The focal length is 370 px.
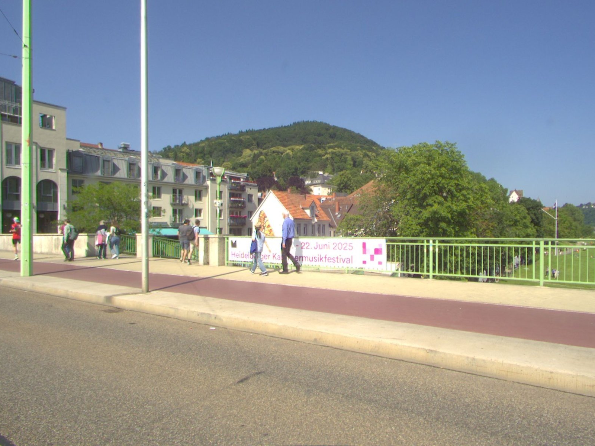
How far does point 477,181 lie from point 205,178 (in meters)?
38.6

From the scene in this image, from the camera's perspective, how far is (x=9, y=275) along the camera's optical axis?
1169cm

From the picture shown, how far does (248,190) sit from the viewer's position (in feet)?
206

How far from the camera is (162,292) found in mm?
8209

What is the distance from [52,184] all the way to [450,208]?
41.5 m

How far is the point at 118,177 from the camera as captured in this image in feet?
155

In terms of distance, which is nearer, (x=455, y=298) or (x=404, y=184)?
(x=455, y=298)

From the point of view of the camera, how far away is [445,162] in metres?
29.0

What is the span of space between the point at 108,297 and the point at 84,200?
35.3 meters

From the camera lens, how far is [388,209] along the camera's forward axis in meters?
32.7

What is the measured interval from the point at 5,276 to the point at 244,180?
51.1 metres

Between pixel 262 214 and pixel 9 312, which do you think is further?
pixel 262 214

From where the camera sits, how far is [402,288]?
8174 mm

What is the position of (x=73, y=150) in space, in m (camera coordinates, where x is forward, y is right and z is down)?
(48.95, -28.82, -9.01)

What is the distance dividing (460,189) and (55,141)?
4233 centimetres

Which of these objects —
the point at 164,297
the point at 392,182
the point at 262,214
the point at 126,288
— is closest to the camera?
the point at 164,297

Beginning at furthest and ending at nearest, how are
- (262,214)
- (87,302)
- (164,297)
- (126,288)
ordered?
(262,214) > (126,288) > (87,302) > (164,297)

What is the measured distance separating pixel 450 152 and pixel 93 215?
3398 centimetres

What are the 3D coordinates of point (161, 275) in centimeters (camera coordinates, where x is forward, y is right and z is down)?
(1083, -394, 148)

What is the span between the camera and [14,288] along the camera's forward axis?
10370 millimetres

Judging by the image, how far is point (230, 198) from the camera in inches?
2330

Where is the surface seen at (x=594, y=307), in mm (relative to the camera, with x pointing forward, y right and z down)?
(5911, 5058, 1377)

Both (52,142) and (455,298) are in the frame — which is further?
(52,142)
